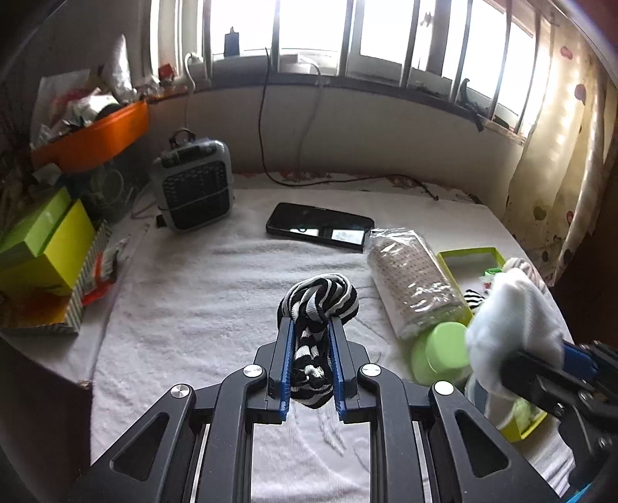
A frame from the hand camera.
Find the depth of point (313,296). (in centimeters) approximately 11.5 centimeters
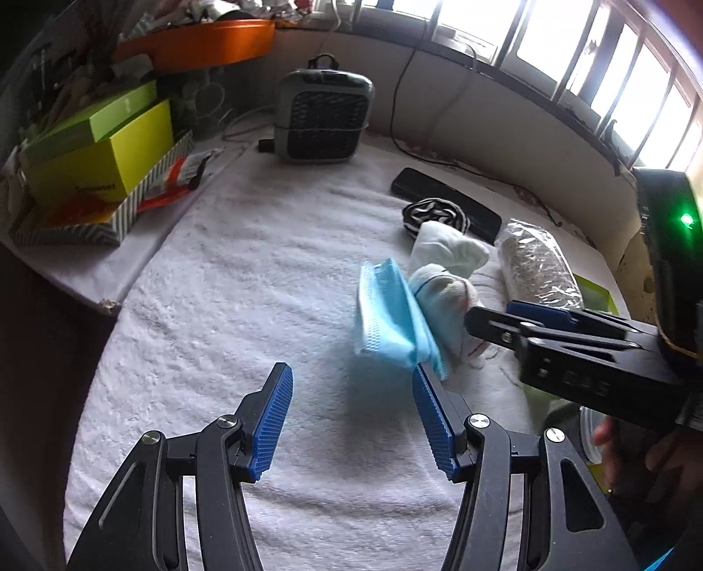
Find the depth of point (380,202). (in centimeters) approximately 30.4 centimeters
